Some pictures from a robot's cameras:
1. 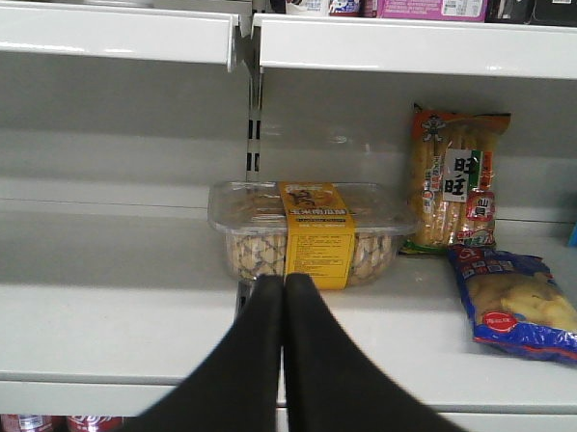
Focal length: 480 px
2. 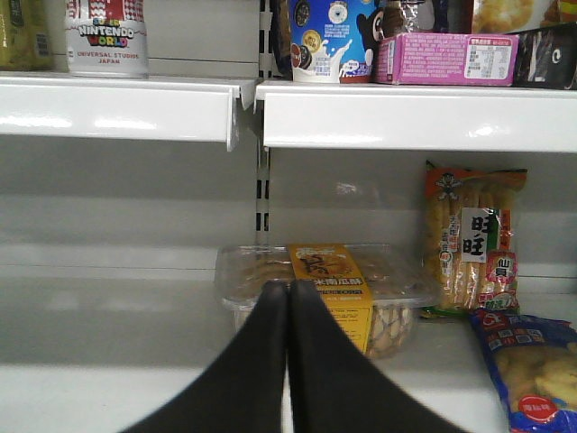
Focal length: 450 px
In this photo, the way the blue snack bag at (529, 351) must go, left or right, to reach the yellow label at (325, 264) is left.
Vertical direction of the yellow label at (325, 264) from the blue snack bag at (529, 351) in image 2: up
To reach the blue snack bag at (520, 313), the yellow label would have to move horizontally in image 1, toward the right.
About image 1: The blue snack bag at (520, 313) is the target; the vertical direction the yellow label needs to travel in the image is down.
